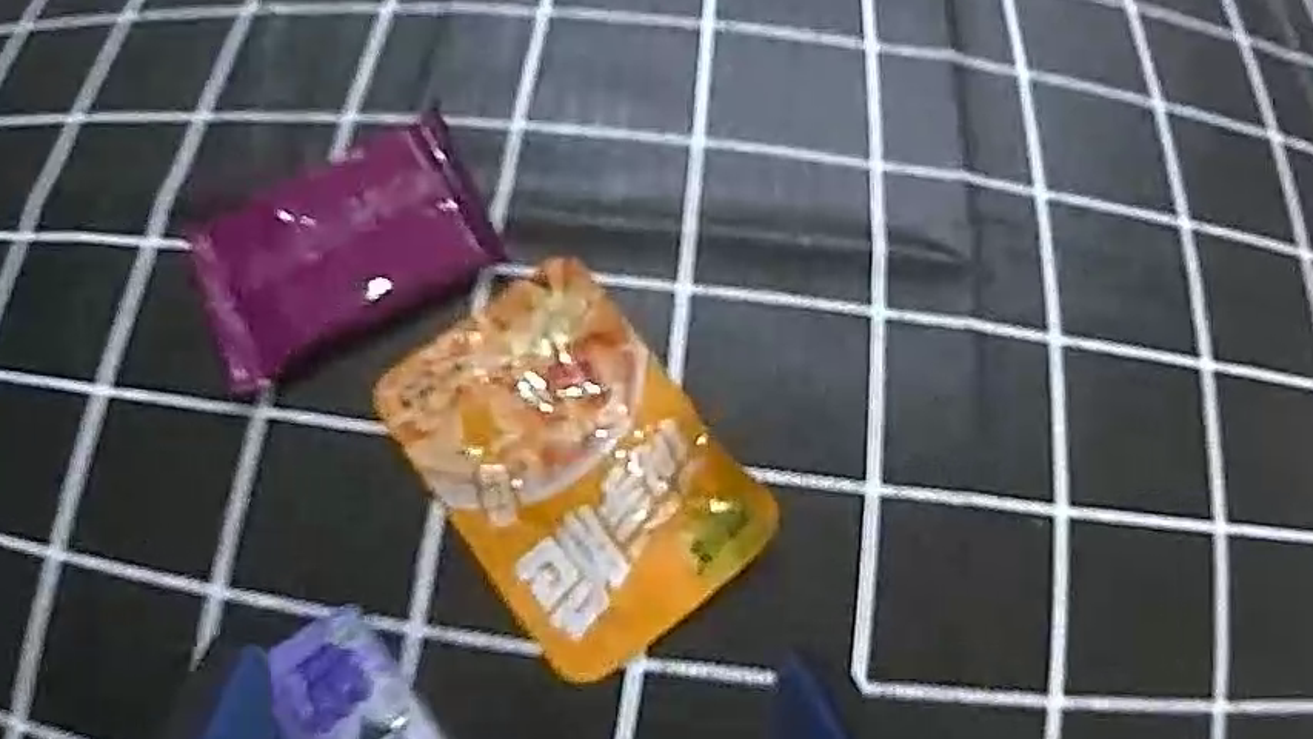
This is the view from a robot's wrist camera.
To grab the orange pouch from the side while staying clear of the purple pack, approach from its left or right side, camera's view? Right.
Which piece, right or left, would the orange pouch land in if the picture were sliced top to bottom at a point between the orange pouch and the purple pack? Right.
If the picture loses rows of pixels from its top, does the purple pack outlast the orange pouch? No.
If this image loads line by line from the top down, which of the orange pouch or the purple pack appears on screen first? The purple pack.
